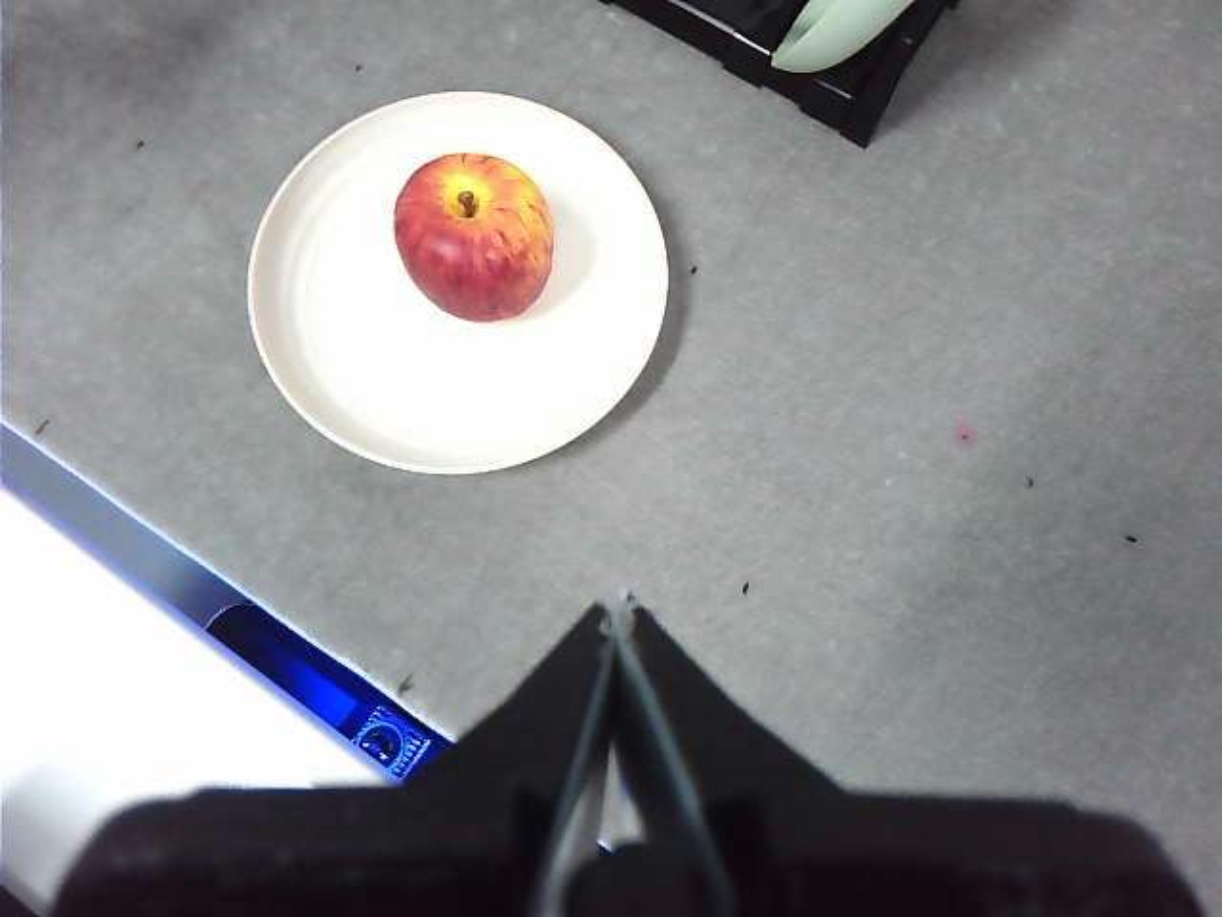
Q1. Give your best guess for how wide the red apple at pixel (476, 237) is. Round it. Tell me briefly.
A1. About 7 centimeters, judging by the image.

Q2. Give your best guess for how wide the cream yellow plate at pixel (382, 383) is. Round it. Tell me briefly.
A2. About 20 centimeters, judging by the image.

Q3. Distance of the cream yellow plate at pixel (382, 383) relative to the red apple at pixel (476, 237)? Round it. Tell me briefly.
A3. roughly 10 centimeters

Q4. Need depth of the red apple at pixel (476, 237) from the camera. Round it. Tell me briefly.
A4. 37 centimeters from the camera.

